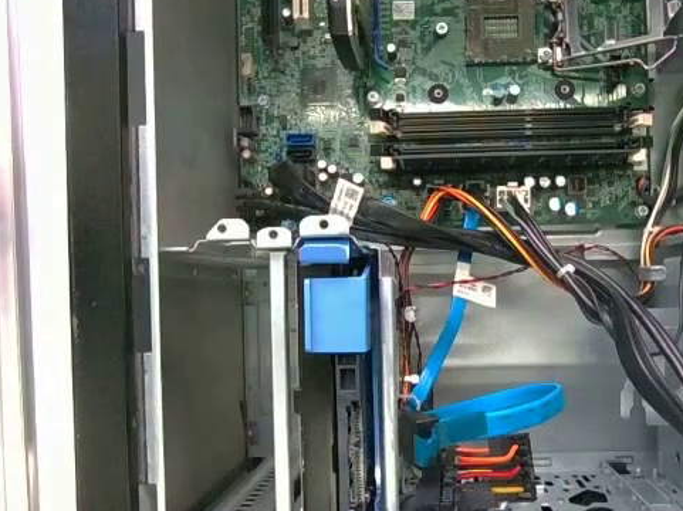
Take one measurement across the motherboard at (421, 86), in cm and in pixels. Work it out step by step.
Actual span ≈ 24.3 cm
Edge pixels: (239, 86), (649, 86)
Span in the image = 649 - 239 = 410 px
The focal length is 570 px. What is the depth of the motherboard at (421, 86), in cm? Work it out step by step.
Distance = focal length × actual span / span in the image = 570 × 24.3 / 410 = 33.8 cm
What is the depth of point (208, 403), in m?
0.279
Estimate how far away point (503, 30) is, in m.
0.332
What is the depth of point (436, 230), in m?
0.272
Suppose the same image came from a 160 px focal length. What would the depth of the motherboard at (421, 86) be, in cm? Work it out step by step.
Distance = focal length × actual span / span in the image = 160 × 24.3 / 410 = 9.5 cm
